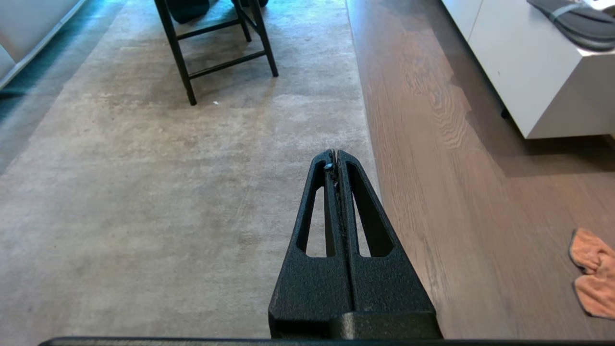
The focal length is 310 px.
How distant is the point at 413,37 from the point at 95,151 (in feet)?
5.228

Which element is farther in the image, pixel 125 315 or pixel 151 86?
pixel 151 86

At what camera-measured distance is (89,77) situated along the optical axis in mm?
1548

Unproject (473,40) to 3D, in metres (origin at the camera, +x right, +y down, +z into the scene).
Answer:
(0.720, -0.599, 1.299)

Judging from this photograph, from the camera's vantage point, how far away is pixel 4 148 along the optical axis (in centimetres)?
129.0

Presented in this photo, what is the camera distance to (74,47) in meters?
1.727

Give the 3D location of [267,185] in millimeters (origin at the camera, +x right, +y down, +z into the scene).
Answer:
(-135, 22, 1087)

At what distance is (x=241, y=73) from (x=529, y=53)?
1.154 metres

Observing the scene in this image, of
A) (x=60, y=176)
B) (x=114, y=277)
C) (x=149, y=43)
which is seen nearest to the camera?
(x=114, y=277)

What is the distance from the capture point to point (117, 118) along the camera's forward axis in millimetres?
1352

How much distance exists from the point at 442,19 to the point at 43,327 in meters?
2.141

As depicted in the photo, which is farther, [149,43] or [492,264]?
[149,43]

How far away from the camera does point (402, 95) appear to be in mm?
1328

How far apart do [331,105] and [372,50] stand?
1.536 ft

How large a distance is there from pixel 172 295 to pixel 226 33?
55.86 inches

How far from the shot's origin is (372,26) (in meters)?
1.673

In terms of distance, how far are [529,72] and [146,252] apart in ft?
4.379

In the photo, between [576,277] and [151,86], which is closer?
[576,277]

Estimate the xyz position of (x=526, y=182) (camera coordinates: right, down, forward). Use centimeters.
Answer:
(75.2, 0.9, 103.0)

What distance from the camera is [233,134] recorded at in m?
1.244

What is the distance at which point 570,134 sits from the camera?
979 mm

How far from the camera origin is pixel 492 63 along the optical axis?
3.827ft

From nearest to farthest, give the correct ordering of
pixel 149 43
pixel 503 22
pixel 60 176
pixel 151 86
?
pixel 503 22, pixel 60 176, pixel 151 86, pixel 149 43
